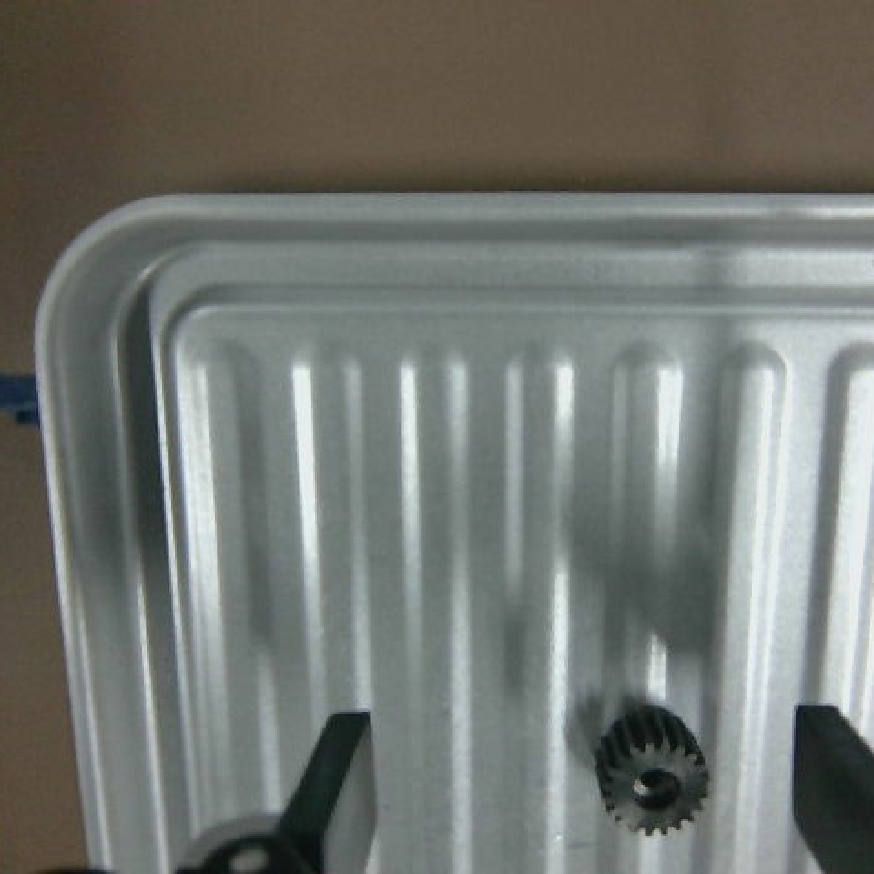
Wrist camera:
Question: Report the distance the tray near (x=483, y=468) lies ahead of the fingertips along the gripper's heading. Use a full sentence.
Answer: Along the tool axis, the tray sits beyond the tool tip by 1.0 centimeters.

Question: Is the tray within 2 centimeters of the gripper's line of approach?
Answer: no

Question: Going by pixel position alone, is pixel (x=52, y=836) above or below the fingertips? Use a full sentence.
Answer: Pixel (x=52, y=836) appears below the fingertips in the picture.

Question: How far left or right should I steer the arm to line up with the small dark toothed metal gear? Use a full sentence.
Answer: The lateral move that lines the hand up with the small dark toothed metal gear is 1.4 centimeters to the right.

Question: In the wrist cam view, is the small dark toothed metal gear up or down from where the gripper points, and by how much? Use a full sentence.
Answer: The gripper's vertical error to the small dark toothed metal gear, expressed in its own frame, is 0.5 centimeters down.

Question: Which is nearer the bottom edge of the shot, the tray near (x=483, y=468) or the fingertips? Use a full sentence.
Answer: The fingertips are closer to the bottom edge than the tray near (x=483, y=468).

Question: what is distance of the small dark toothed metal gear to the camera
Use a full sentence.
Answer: The distance from the camera to the small dark toothed metal gear is 16.3 centimeters.

